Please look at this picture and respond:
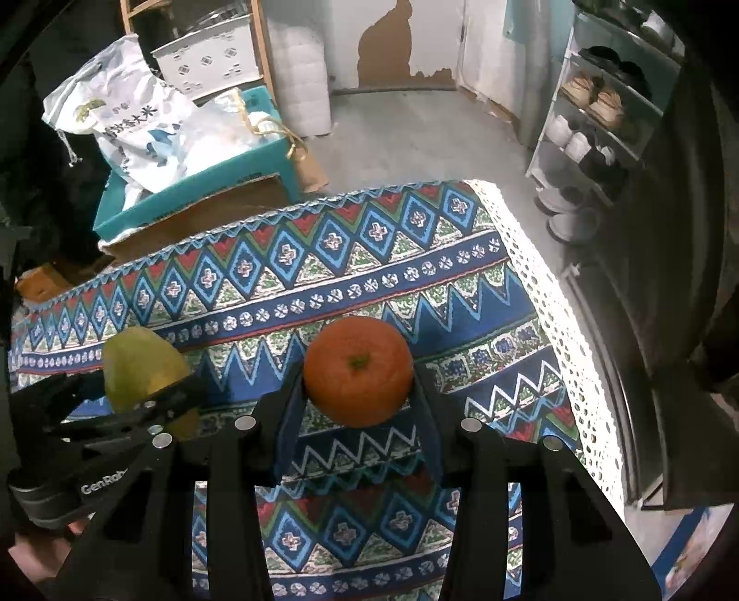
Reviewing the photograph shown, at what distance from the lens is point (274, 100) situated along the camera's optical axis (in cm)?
41.5

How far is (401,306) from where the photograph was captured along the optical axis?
0.666 ft

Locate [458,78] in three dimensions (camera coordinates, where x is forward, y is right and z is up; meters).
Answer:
(1.203, 0.586, 1.274)

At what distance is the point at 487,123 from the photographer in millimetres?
1060

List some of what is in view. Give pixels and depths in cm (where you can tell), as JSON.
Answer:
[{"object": "pear", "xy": [143, 370], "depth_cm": 12.8}, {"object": "white basket", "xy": [204, 65]}, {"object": "orange", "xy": [357, 370], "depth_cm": 9.6}]

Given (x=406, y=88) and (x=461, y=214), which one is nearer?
(x=461, y=214)

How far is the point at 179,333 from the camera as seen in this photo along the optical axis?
20.3 centimetres

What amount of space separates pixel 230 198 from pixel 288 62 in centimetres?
67.9

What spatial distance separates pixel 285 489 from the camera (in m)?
0.153

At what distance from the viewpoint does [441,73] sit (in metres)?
1.174

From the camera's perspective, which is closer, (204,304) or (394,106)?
(204,304)

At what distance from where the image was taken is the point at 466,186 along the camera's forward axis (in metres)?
0.227

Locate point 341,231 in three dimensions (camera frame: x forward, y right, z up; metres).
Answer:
(0.220, -0.013, 0.053)

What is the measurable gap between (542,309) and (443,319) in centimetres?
7.5

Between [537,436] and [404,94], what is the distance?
1597 mm

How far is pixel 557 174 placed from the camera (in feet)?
2.457

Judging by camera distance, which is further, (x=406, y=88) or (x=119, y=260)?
(x=406, y=88)

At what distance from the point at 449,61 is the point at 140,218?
1.650 m
